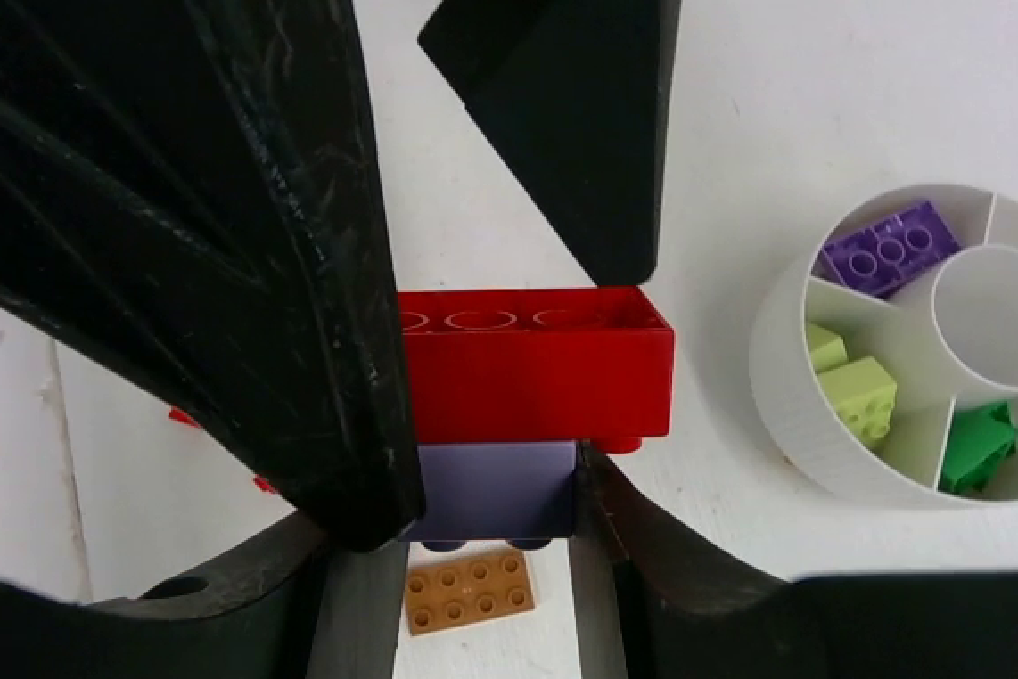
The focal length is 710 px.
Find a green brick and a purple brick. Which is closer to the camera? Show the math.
Green brick: at (826, 346), depth ≈ 31.6 cm
Purple brick: at (489, 490), depth ≈ 12.4 cm
Comparison: 12.4 < 31.6
Closer: purple brick
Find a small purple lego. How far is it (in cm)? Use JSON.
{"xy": [886, 253], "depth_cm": 32.9}
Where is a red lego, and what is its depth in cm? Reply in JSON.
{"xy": [509, 366], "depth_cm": 11.7}
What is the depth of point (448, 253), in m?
0.407
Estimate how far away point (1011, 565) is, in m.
0.371
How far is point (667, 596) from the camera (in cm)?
6.7
